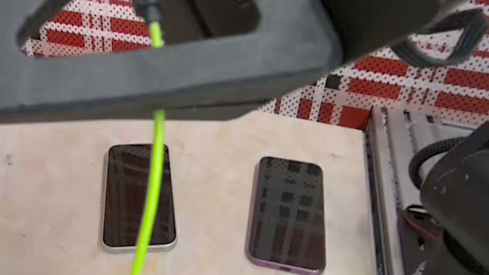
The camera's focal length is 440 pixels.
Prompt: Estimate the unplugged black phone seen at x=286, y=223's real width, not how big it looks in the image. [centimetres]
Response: 7.1cm

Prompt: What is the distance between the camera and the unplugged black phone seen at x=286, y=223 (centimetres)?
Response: 44.0cm

